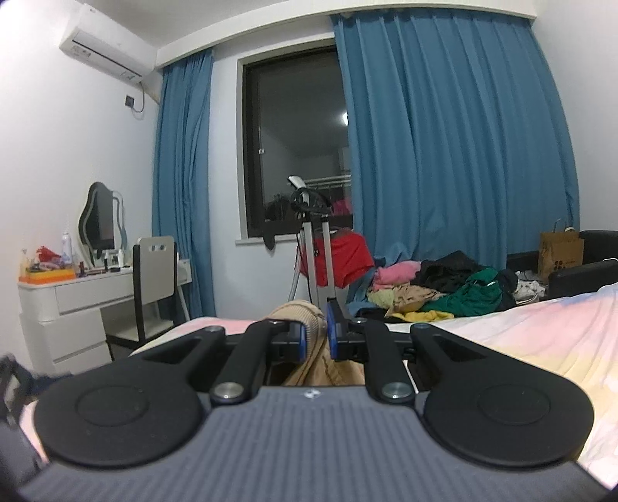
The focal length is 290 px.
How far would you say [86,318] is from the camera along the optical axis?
0.934m

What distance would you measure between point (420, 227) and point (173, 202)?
1.641m

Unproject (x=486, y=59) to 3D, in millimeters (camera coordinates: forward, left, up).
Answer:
(1357, -1133, 1201)

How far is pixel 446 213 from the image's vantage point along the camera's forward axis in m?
1.542

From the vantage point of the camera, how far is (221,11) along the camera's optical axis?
151.2cm

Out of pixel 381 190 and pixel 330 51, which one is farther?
pixel 330 51

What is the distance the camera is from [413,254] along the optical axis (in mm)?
1582

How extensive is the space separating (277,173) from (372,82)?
88.7 cm

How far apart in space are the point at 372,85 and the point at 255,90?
90.7cm

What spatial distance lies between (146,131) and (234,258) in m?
1.195

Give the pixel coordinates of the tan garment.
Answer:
(305,313)

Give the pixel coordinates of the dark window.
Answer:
(297, 147)

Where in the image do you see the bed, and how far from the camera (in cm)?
[541,332], 43.9 cm

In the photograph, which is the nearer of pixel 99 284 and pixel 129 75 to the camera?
pixel 99 284

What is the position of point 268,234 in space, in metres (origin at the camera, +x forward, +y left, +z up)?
(1.848, 0.296, 0.045)

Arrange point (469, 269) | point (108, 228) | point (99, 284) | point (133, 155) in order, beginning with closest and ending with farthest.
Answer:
point (99, 284), point (469, 269), point (108, 228), point (133, 155)

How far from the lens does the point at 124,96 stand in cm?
152.0

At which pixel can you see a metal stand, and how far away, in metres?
[311,249], 1.201 metres

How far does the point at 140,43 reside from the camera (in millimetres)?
1381

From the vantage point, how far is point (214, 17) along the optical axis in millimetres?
1559

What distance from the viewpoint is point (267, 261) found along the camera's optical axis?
1.852m

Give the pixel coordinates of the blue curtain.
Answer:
(456, 135)

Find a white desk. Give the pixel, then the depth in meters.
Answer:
[70,301], 0.866 meters
